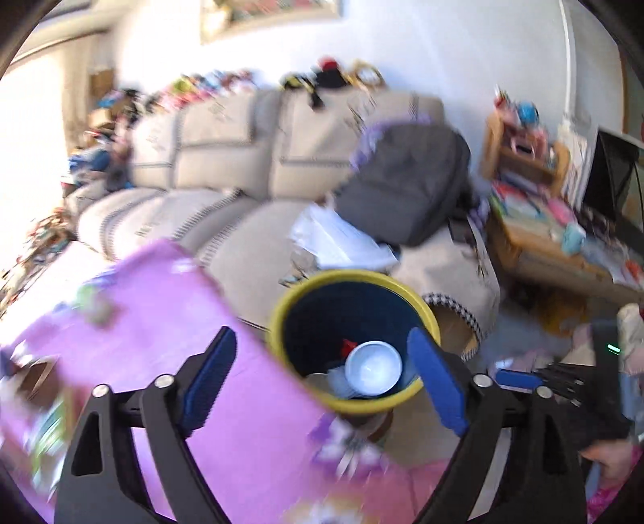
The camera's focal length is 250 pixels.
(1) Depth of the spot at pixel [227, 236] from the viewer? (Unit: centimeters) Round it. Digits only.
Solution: 84
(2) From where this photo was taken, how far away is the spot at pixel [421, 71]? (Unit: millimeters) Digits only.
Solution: 886
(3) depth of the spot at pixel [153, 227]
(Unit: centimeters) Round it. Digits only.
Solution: 91
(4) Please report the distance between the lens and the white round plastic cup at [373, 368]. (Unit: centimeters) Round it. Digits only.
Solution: 41
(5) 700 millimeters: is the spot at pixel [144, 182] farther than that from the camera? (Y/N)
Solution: Y
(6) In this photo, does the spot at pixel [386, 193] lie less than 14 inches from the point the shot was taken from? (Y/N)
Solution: N
